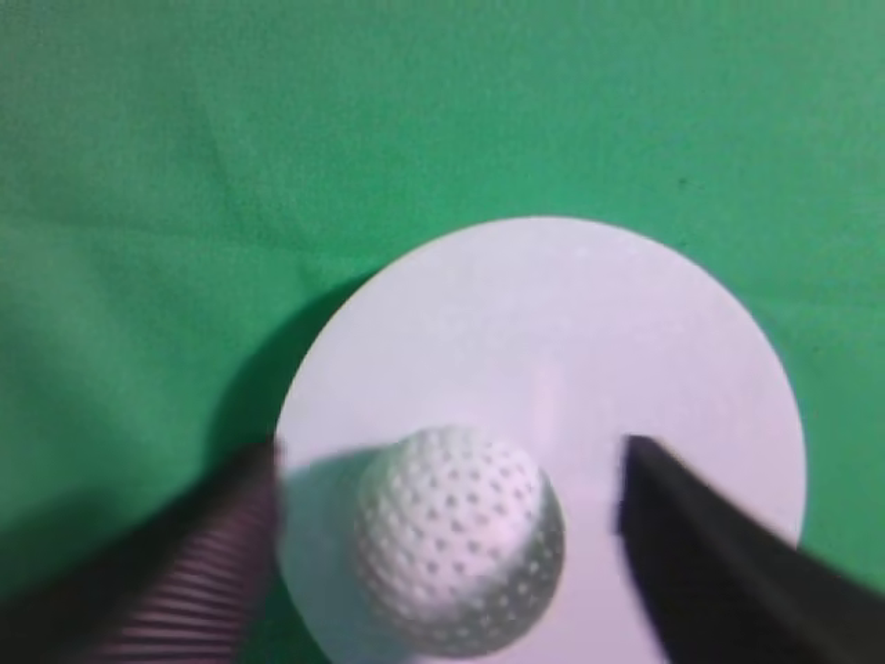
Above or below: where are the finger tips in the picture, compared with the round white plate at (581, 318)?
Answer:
below
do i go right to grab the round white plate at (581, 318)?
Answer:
yes
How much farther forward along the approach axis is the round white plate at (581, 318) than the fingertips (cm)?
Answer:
4.8cm
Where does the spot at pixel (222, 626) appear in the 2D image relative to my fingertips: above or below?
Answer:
below
